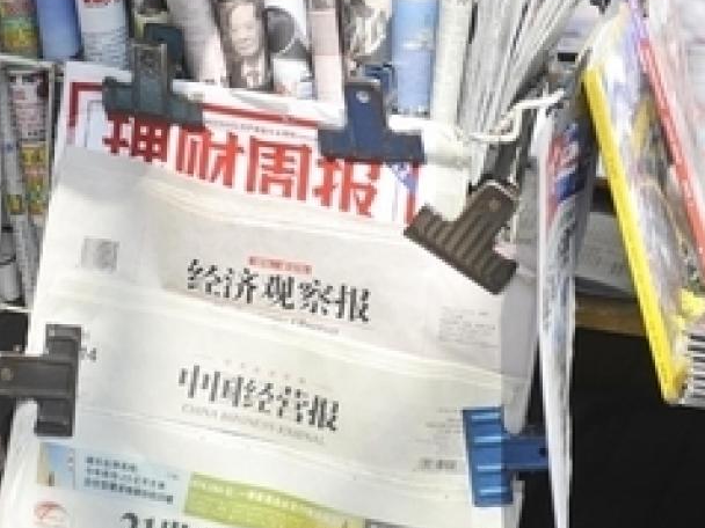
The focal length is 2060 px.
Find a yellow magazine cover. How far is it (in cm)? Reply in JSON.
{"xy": [645, 197], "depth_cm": 147.3}
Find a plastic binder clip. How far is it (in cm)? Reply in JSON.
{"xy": [472, 234], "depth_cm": 132.5}
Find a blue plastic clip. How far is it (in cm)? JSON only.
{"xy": [370, 125], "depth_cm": 132.8}
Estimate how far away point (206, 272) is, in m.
1.375
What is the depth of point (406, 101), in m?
1.365
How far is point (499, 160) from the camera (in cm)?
132.7
